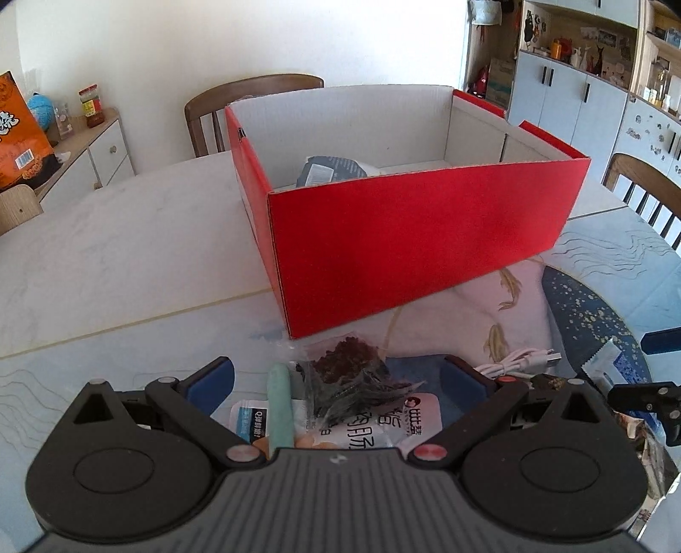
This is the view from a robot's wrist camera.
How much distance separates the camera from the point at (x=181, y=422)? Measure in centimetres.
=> The point at (x=181, y=422) sits about 6.7 centimetres away.
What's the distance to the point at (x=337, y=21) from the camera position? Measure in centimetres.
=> Roughly 79.2 centimetres.
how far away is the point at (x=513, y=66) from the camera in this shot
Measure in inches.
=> It's 70.8 inches away.
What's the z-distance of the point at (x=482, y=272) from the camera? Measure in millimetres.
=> The depth is 246 millimetres.
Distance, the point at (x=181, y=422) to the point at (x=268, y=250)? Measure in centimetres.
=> Estimated: 12.5 centimetres.
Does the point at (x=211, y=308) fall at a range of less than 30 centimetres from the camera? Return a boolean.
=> true
